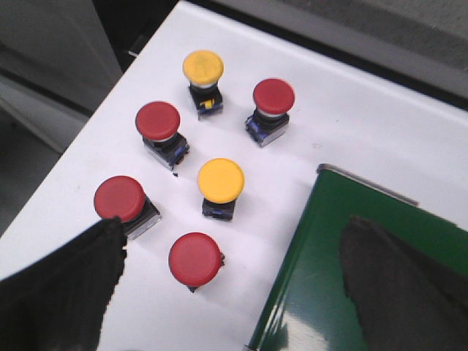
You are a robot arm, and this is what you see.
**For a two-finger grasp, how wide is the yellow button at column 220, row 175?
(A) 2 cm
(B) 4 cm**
B

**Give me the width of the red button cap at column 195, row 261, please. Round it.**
4 cm

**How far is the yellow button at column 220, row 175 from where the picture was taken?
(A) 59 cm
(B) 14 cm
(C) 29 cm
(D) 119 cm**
C

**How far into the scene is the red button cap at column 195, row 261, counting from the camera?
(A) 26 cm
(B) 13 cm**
A

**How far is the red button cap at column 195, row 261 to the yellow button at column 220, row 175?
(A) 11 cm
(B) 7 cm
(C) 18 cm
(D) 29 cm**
B

